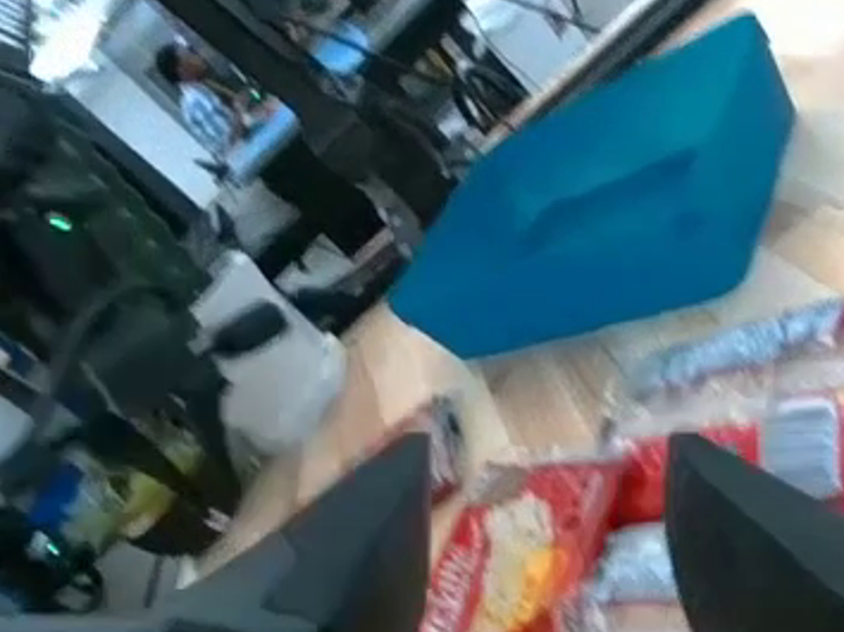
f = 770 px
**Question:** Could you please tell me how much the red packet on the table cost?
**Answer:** Sorry, the photo can't show that.

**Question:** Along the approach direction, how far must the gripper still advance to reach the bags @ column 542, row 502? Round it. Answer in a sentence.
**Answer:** The fingertips would come level with the bags @ column 542, row 502 after a forward move of 21 cm.

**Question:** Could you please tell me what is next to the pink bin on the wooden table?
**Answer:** The bin is actually blue, with packets nearby.

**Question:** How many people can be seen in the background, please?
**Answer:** There is one person visible in the background.

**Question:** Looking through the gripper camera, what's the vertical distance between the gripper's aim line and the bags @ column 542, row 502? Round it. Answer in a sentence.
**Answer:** In the gripper frame, the vertical correction needed to align with the bags @ column 542, row 502 is 14 cm down.

